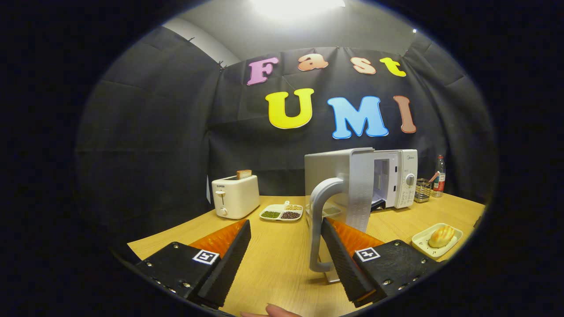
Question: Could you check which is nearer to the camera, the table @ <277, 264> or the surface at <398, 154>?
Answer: the table @ <277, 264>

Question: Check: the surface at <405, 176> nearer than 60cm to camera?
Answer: yep

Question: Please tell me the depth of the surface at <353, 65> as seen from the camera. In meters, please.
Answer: 0.725m

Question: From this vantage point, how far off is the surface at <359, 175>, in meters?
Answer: 0.131m

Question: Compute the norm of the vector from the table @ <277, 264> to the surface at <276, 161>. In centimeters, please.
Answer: 67.0cm

